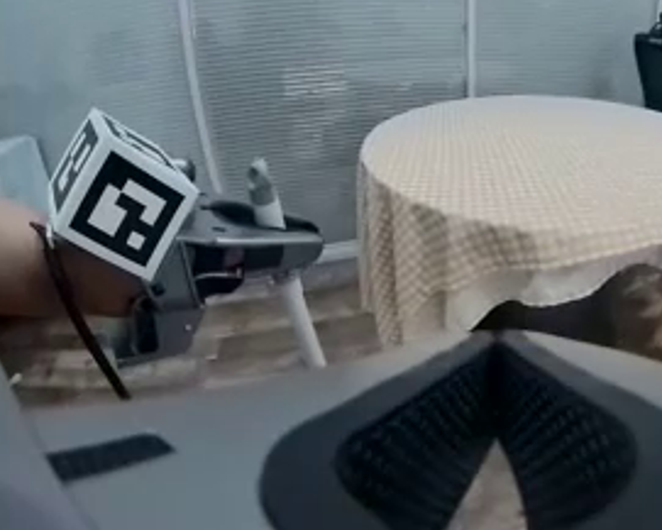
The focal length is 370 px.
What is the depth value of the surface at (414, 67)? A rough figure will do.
129 centimeters

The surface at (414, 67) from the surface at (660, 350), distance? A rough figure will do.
141 centimeters

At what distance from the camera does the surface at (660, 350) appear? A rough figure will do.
94 centimeters

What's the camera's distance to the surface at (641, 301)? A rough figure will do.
112 centimeters

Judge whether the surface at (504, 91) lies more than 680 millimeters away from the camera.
yes

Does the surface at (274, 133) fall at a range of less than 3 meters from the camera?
yes

